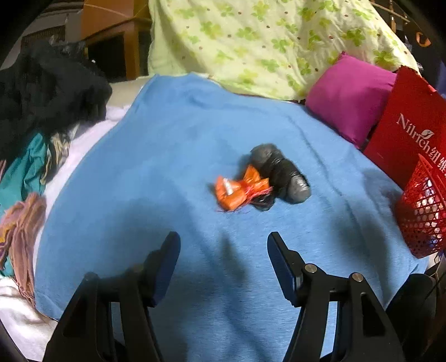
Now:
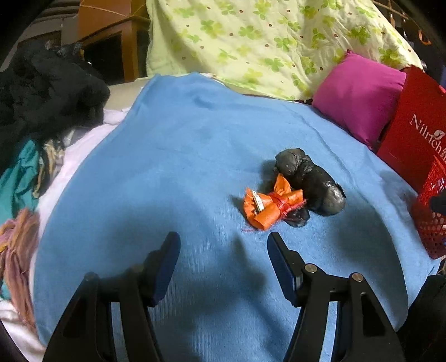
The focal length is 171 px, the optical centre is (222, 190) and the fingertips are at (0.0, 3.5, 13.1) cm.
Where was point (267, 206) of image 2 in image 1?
[235, 191]
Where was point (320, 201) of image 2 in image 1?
[285, 189]
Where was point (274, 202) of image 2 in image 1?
[242, 188]
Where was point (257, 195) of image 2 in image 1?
[228, 181]
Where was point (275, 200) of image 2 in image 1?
[243, 186]
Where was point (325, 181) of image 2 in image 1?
[290, 171]
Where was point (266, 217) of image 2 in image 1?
[232, 199]
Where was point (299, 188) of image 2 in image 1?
[266, 177]
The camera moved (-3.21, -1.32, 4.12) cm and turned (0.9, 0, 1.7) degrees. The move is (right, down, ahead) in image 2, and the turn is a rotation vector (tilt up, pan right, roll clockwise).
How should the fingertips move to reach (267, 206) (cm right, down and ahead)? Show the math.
Match in image 1: (235, 191)
Lens distortion: small
With the camera's turn undone = (235, 191) rotated by (-0.9, 0, -1.7) degrees = (235, 193)
Parallax in x = 235 - 267 = -32 px
Pixels from centre = 235 - 222 = 13 px
Depth = (focal length * move right - pixels from centre * move ahead) / parallax = (171 * (-3.21) - 13 * 4.12) / (-32) = (-548.91 - 53.56) / (-32) = -602.47 / (-32) = 18.8 cm
Right of the camera ~ 5.1 cm
Down from the camera ~ 1.8 cm
From the fingertips = (right, down, depth) - fingertips = (5.1, 1.8, 18.8) - (0.0, 3.5, 13.1) = (5.1, -1.7, 5.7) cm
Between the fingers? no
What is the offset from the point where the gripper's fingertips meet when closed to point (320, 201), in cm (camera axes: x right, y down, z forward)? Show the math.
Match in image 1: (285, 189)
Lens distortion: too large to triangulate
Depth by eye ~ 18.2 cm
Right of the camera ~ 11.9 cm
Down from the camera ~ 1.3 cm
From the fingertips = (right, down, depth) - fingertips = (11.9, 1.3, 18.2) - (0.0, 3.5, 13.1) = (11.9, -2.2, 5.1) cm
Between the fingers? no
